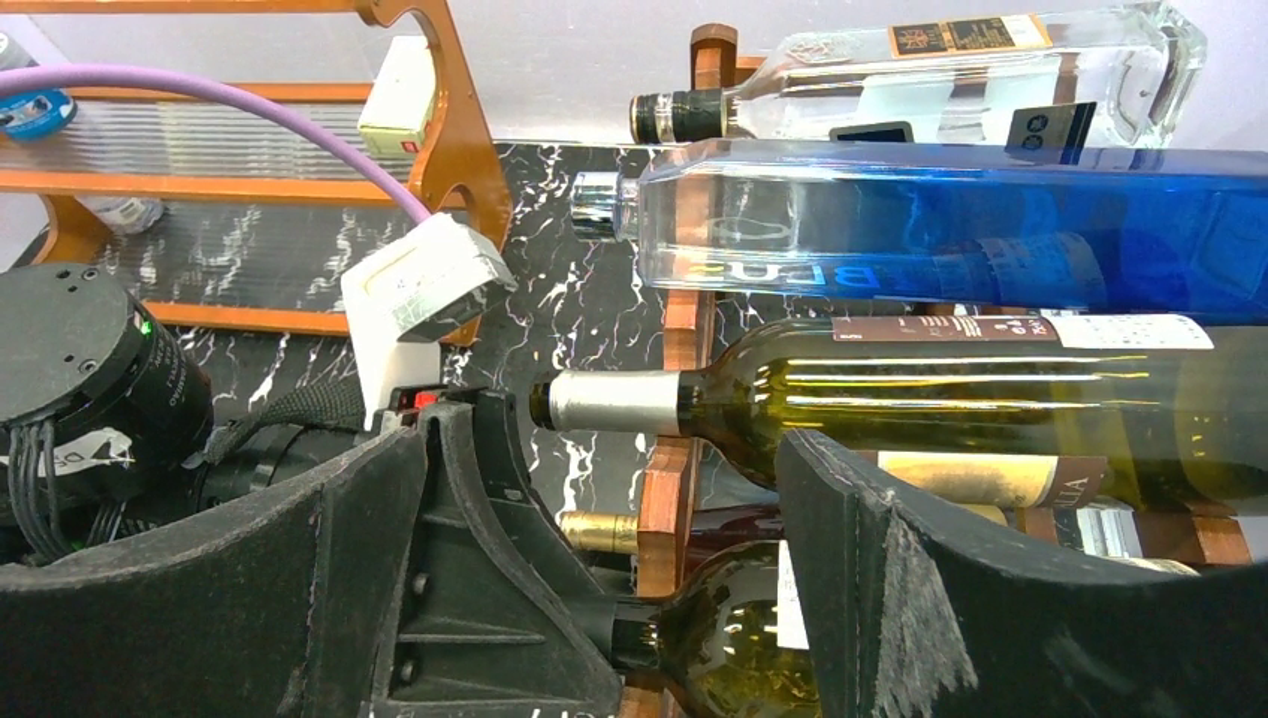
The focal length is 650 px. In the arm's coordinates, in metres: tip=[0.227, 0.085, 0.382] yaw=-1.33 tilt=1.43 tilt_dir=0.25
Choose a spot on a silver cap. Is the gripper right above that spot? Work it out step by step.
Silver cap: at (595, 205)
Where the gripper would land: (647, 578)
Gap right in the image: about -0.016 m
Gap up in the image: about 0.160 m
Image right, in the arm's axes = (cos(yaw), sin(yaw)) = (cos(-1.33), sin(-1.33)) = (0.238, -0.971)
Image up, in the arm's axes = (-sin(yaw), cos(yaw)) = (0.971, 0.238)
Move = gap right * image right + gap up * image up = -0.016 * (0.238, -0.971) + 0.160 * (0.971, 0.238) = (0.152, 0.054) m
Target = tip + move = (0.227, 0.085) + (0.152, 0.054) = (0.379, 0.139) m
Length of the move = sqrt(0.152^2 + 0.054^2) = 0.161 m
Lined up (within 0.02 m)? 0.161 >= 0.02, so no
